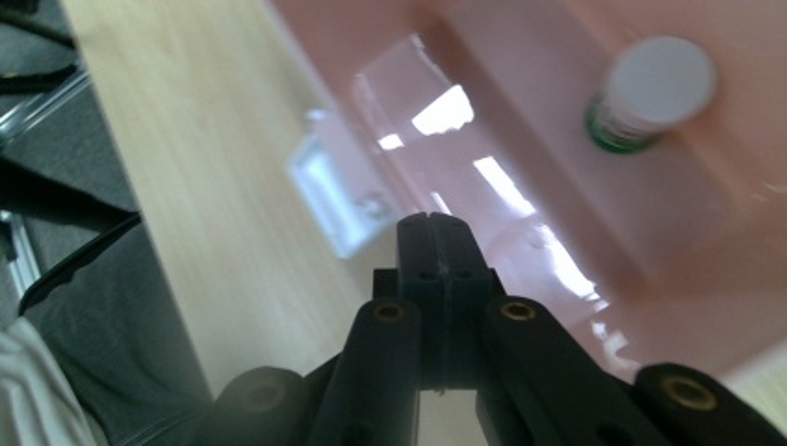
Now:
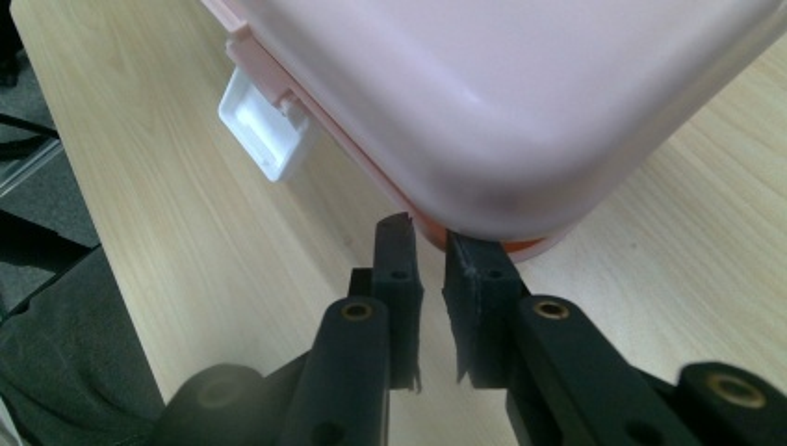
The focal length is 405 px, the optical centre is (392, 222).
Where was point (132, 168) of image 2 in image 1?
[184, 165]
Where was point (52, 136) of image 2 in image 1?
[78, 70]
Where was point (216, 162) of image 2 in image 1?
[272, 170]
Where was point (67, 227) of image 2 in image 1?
[93, 168]
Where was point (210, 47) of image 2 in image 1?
[267, 37]
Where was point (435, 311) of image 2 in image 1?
hidden
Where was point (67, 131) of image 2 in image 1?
[116, 115]
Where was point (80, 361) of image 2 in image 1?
[129, 340]
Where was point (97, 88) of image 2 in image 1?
[145, 70]
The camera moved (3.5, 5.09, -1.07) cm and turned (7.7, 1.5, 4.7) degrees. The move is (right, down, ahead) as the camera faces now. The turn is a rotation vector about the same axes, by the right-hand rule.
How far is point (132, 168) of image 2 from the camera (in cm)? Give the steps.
Match in image 1: (184, 165)
Lens distortion: small
Corrected for the turn = (184, 165) rotated by (-7.7, -1.5, -4.7) degrees = (170, 237)
Parallax in y = 237 - 168 = 69 px
Pixels from centre = 237 - 222 = 15 px
Depth = (focal length * move down - pixels from centre * move ahead) / parallax = (405 * 5.09 - 15 * (-1.07)) / 69 = (2061.45 - (-16.05)) / 69 = 2077.5 / 69 = 30.1 cm
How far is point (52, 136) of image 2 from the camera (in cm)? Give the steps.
Match in image 1: (78, 70)
Lens distortion: small
Corrected for the turn = (78, 70) rotated by (-7.7, -1.5, -4.7) degrees = (63, 153)
Parallax in y = 153 - 136 = 17 px
Pixels from centre = 153 - 222 = -69 px
Depth = (focal length * move down - pixels from centre * move ahead) / parallax = (405 * 5.09 - (-69) * (-1.07)) / 17 = (2061.45 - 73.83) / 17 = 1987.62 / 17 = 116.9 cm
